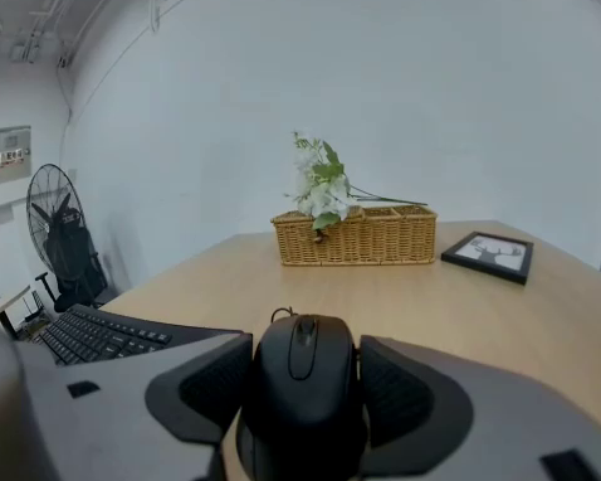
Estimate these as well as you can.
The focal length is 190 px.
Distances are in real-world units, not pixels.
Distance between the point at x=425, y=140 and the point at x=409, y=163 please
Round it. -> Just about 9 cm.
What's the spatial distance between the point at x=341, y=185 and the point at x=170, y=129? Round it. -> It's about 93 cm.
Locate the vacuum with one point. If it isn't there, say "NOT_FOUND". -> NOT_FOUND
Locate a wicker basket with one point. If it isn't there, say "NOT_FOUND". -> x=355, y=234
